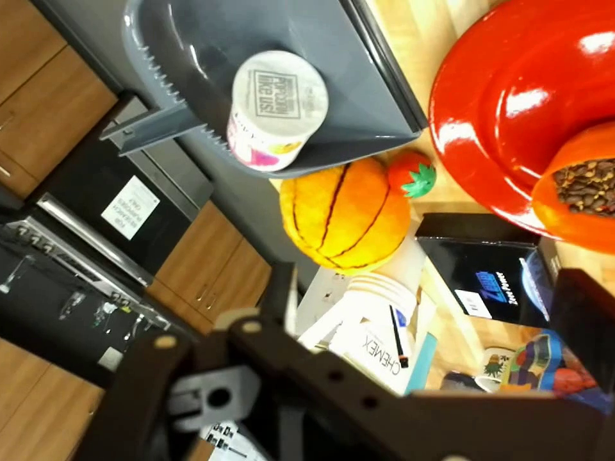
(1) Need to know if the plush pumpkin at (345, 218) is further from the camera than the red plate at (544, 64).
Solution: Yes
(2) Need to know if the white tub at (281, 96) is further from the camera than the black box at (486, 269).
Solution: No
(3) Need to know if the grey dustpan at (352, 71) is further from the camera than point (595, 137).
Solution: Yes
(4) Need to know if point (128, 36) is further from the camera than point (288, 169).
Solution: No
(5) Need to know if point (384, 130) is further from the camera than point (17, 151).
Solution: No
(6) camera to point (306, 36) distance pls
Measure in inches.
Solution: Roughly 15.4 inches
